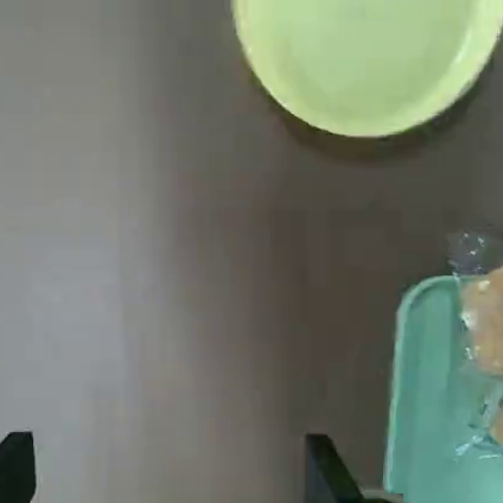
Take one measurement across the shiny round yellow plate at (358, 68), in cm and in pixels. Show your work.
True size ~ 16.3 cm
Opposite edges: (252, 68), (482, 68)
Size in the image = 482 - 252 = 230 px
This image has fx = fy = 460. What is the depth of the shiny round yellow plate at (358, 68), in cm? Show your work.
Distance from the camera = focal length * true size / size in the image = 460 * 16.3 / 230 = 32.6 cm
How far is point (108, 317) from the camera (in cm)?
36.8
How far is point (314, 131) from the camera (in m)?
0.343
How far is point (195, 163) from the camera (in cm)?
34.5
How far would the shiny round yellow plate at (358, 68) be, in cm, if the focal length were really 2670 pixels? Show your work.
Distance from the camera = focal length * true size / size in the image = 2670 * 16.3 / 230 = 189.2 cm
